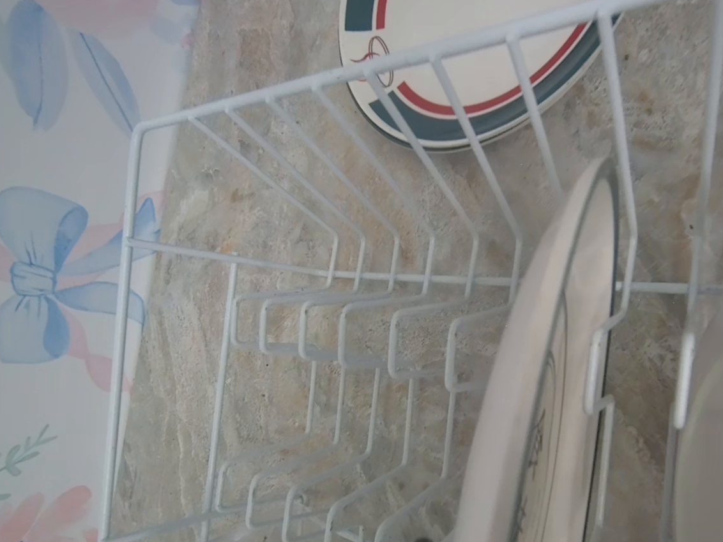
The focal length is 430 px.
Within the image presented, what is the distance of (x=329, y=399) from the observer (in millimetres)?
300

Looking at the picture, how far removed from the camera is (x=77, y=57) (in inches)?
17.28

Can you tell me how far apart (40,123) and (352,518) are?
394 mm

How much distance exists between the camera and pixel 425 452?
0.25 m

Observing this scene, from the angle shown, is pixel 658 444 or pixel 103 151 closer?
pixel 658 444

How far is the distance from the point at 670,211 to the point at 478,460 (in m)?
0.17

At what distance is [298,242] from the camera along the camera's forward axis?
1.109 ft

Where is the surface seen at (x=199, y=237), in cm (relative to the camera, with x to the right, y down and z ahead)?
(-13.7, -2.5, 42.0)

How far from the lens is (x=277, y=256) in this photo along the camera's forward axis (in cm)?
35.2

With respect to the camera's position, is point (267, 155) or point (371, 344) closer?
point (371, 344)

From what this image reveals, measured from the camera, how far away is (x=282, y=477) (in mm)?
321

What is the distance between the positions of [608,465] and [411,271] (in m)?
0.15

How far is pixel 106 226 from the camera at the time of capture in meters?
0.47

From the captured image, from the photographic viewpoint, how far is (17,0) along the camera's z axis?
410 mm

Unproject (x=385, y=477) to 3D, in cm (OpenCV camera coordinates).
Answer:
(1.6, 12.0, 25.9)

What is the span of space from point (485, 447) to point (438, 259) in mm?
190

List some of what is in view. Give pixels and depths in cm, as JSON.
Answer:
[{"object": "upright plate", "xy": [538, 355], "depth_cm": 7.6}]

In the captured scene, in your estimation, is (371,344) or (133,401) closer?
(371,344)
